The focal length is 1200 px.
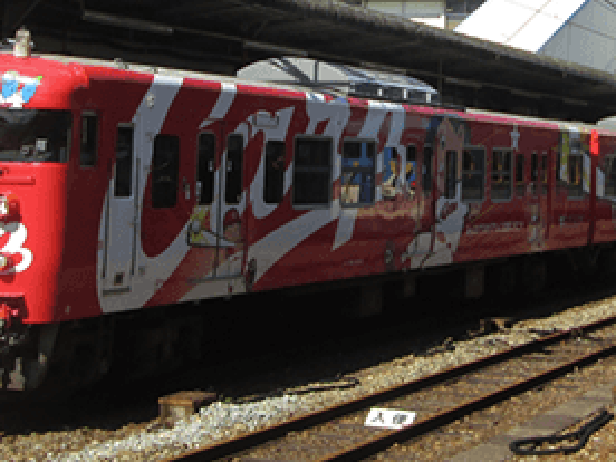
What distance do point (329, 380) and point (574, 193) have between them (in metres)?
7.57

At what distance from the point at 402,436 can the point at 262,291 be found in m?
2.87

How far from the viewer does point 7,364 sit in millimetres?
8627

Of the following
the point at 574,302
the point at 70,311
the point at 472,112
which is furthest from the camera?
the point at 574,302

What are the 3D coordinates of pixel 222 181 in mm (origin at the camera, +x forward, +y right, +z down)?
(9882, -687, -400)

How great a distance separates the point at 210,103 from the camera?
960 cm

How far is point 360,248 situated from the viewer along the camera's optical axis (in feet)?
39.4

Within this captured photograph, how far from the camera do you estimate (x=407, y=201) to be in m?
12.7

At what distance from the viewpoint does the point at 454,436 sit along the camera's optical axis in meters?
8.47

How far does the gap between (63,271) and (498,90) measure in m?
17.7

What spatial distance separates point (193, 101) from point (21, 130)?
1.46m

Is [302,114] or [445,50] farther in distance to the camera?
[445,50]

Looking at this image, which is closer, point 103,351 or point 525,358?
point 103,351

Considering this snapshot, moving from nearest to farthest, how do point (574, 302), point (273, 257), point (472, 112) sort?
point (273, 257) < point (472, 112) < point (574, 302)

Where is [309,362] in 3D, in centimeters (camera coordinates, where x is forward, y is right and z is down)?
(1153, 2, 126)

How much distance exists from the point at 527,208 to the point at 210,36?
15.7 feet

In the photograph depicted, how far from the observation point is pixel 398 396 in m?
9.75

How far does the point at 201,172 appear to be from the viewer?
964cm

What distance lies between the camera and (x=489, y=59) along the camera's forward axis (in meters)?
20.0

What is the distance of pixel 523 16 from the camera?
117ft

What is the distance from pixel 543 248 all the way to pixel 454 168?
3089 mm

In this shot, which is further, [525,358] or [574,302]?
[574,302]

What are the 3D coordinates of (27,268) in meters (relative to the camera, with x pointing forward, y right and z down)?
(8.37, -1.88, 0.26)
